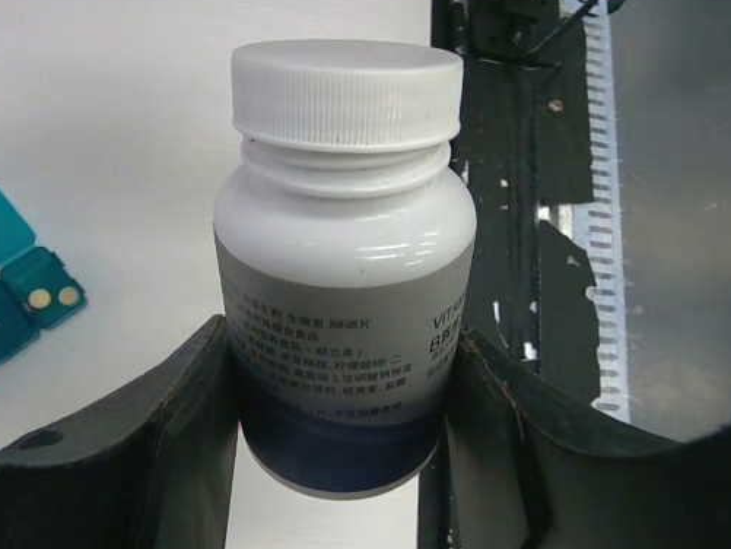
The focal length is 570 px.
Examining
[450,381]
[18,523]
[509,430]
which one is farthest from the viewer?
[450,381]

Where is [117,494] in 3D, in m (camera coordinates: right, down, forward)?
(-0.029, 0.025, 0.066)

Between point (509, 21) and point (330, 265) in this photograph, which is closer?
point (330, 265)

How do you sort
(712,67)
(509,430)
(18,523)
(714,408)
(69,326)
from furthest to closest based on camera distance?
(712,67), (714,408), (69,326), (509,430), (18,523)

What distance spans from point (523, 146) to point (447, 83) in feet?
1.09

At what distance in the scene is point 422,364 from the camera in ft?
0.36

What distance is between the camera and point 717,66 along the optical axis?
45.9 centimetres

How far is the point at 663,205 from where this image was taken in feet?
1.38

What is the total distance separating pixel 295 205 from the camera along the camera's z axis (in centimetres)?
9.3

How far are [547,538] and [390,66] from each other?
6.6cm

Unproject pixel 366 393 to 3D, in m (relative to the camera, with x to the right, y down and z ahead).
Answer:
(0.000, 0.022, 0.107)

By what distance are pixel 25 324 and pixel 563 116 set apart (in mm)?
366

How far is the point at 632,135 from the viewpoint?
425 mm

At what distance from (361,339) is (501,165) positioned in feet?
1.05

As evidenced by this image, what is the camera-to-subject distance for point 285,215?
0.09 meters

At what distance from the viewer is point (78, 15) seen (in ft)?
1.12

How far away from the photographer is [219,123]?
1.151 feet

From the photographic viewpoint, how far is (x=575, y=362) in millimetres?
378

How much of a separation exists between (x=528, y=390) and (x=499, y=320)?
28.4 cm

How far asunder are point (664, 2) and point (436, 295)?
1.579ft

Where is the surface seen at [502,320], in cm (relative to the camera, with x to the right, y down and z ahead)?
(8.9, 3.0, 37.4)

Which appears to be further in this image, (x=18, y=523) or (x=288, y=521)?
(x=288, y=521)

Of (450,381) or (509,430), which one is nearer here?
(509,430)
